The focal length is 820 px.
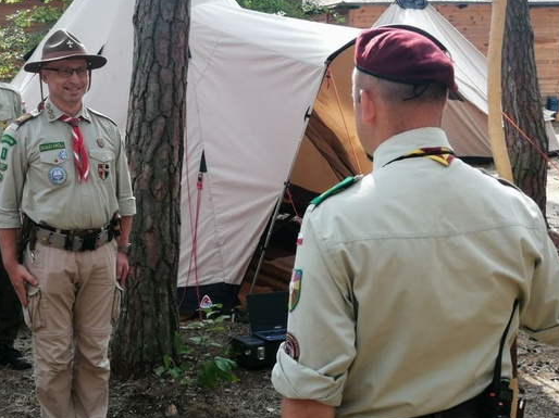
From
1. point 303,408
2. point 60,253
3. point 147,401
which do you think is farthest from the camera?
point 147,401

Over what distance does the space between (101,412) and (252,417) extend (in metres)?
0.85

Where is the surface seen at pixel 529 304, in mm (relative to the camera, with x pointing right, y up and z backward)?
(544, -209, -1805)

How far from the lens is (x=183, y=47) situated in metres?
4.33

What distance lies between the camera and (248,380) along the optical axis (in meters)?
4.62

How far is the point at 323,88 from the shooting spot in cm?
725

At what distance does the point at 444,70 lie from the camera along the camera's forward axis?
1694 mm

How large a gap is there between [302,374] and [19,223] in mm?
2170

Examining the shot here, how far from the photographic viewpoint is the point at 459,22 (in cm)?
1964

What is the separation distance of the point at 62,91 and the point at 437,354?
91.7 inches

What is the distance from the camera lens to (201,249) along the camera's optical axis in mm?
5842

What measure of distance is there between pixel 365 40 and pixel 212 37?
4.60 m

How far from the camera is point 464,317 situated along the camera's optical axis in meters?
1.65

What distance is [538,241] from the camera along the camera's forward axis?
1.75 meters

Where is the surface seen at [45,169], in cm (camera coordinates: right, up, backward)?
(-98, 16, -340)

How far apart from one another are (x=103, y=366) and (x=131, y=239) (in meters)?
0.88

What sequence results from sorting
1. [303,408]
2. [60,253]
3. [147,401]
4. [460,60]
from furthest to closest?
[460,60] > [147,401] > [60,253] > [303,408]

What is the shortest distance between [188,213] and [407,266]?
435 centimetres

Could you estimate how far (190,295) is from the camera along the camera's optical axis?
5.73m

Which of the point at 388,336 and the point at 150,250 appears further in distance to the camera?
the point at 150,250

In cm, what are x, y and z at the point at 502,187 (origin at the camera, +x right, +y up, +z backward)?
(48, 5, -177)

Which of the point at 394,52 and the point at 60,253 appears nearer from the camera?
the point at 394,52

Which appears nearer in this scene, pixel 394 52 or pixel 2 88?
pixel 394 52
